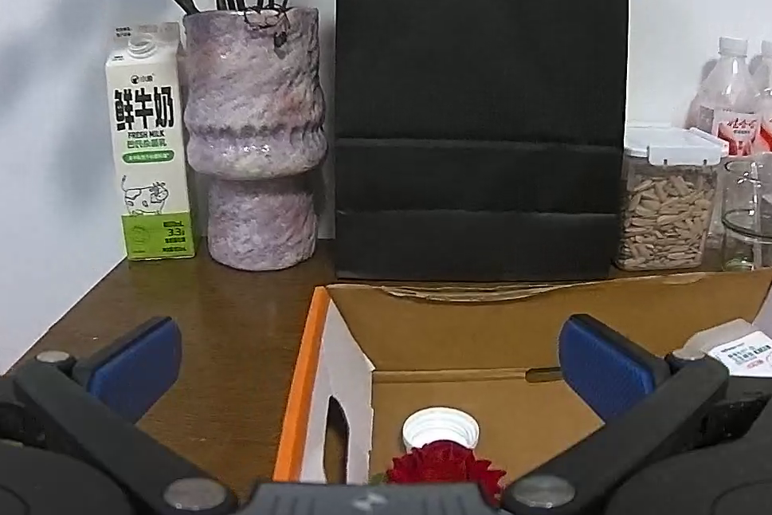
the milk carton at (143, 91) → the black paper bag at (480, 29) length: 31.2 centimeters
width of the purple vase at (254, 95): 12.6 centimeters
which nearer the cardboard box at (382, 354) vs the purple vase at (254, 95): The cardboard box
